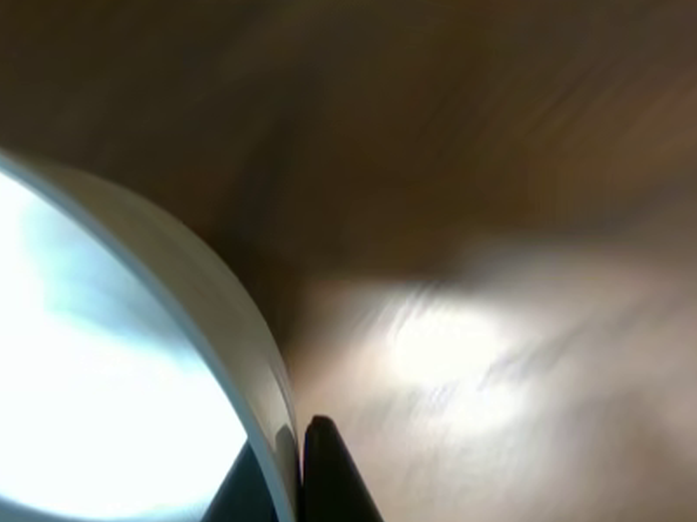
I'd like the distance from the camera to pixel [668, 160].
=> 106 millimeters
Can you tell how far pixel [157, 174] is from the camera?
=> 125 millimeters
please estimate depth for pixel [311, 474]
=> 75 millimeters
If I'm looking through this camera, how far away is pixel [203, 120]?
=> 119 millimeters
